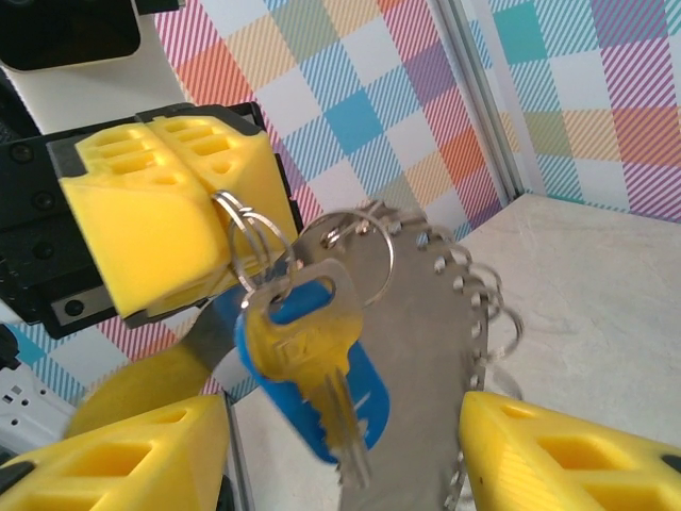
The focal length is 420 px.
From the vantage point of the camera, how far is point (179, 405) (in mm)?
85

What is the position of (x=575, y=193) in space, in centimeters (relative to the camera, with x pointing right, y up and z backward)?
(43.8, 11.6, -75.8)

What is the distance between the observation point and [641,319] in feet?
1.622

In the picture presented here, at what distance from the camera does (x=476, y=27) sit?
73.0 centimetres

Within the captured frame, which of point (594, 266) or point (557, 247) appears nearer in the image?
point (594, 266)

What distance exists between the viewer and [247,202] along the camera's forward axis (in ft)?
0.295

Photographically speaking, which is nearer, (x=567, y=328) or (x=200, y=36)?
(x=567, y=328)

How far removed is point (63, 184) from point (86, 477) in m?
0.060

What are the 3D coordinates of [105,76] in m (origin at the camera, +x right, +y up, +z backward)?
(-0.077, 0.061, -0.140)

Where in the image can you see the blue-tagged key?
(309,341)

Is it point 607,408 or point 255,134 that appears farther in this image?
point 607,408

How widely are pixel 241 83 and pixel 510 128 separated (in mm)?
512

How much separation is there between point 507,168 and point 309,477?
2.271ft

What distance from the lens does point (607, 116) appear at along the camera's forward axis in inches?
24.05

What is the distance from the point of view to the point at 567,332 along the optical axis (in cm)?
53.2

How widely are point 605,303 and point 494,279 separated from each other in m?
0.173

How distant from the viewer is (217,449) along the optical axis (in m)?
0.087

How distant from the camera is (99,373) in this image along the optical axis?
0.717 m
